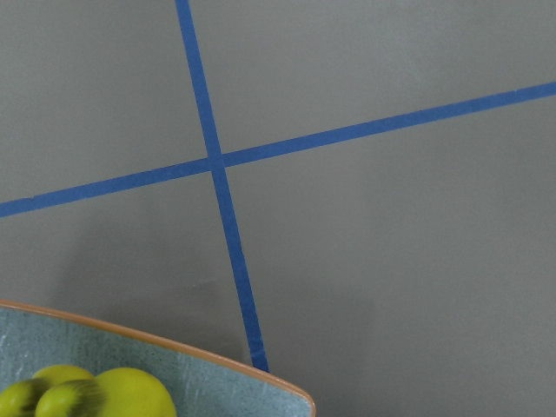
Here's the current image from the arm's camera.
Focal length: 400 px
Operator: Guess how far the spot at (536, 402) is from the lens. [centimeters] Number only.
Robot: 28.1
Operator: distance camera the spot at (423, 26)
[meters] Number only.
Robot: 0.312
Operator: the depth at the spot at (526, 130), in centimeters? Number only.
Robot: 30.4
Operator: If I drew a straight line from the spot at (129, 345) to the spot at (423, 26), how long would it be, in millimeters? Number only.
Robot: 306
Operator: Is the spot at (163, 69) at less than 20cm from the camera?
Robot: Nope
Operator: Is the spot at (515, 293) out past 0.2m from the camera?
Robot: Yep
